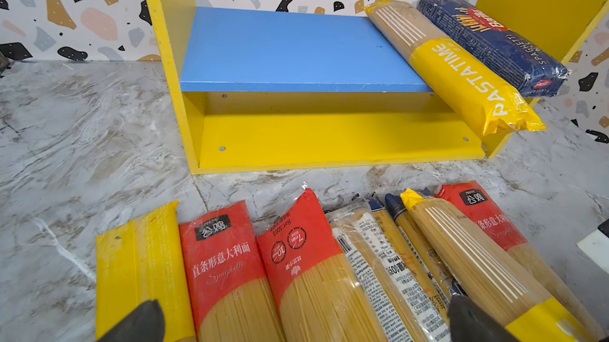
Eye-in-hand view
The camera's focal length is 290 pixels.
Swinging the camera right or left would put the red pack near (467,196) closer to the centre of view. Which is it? right
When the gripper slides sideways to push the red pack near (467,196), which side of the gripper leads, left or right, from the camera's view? right
